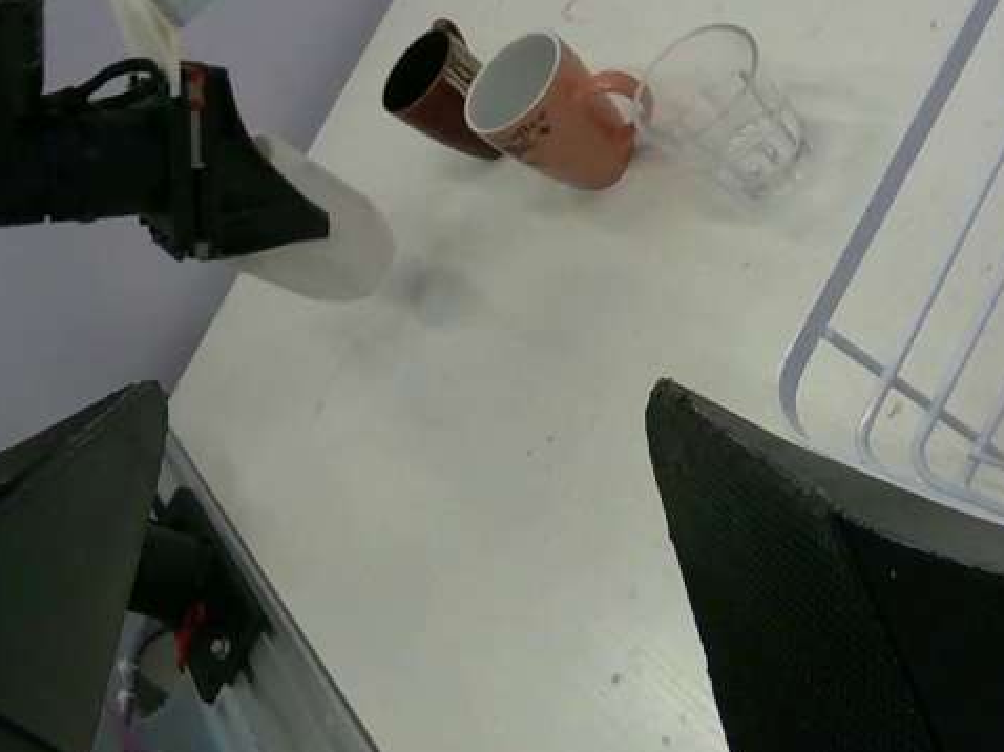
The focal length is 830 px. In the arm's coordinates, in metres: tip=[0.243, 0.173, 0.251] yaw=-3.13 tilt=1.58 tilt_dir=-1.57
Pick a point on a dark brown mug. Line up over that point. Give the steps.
Dark brown mug: pixel (431, 74)
Where the gripper would land: (929, 651)
Gap right in the picture ~ -0.144 m
Gap up in the picture ~ 0.390 m
Picture right, in the arm's axes = (cos(yaw), sin(yaw)) = (cos(-3.13), sin(-3.13)) = (-1.000, -0.012)
Picture up, in the arm's axes = (-sin(yaw), cos(yaw)) = (0.012, -1.000)
Move = gap right * picture right + gap up * picture up = -0.144 * (-1.000, -0.012) + 0.390 * (0.012, -1.000) = (0.149, -0.388) m
Target = tip + move = (0.243, 0.173) + (0.149, -0.388) = (0.392, -0.215) m
Length of the move = sqrt(0.149**2 + (-0.388)**2) = 0.416 m
Lined up already (within 0.02 m)? 0.416 >= 0.02, so no
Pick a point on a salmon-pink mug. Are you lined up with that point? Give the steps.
Salmon-pink mug: pixel (540, 106)
Where the gripper would land: (929, 651)
Gap right in the picture ~ -0.057 m
Gap up in the picture ~ 0.265 m
Picture right, in the arm's axes = (cos(yaw), sin(yaw)) = (cos(-3.13), sin(-3.13)) = (-1.000, -0.012)
Picture up, in the arm's axes = (-sin(yaw), cos(yaw)) = (0.012, -1.000)
Move = gap right * picture right + gap up * picture up = -0.057 * (-1.000, -0.012) + 0.265 * (0.012, -1.000) = (0.060, -0.264) m
Target = tip + move = (0.243, 0.173) + (0.060, -0.264) = (0.303, -0.091) m
Length of the move = sqrt(0.060**2 + (-0.264)**2) = 0.271 m
Lined up (within 0.02 m)? 0.271 >= 0.02, so no
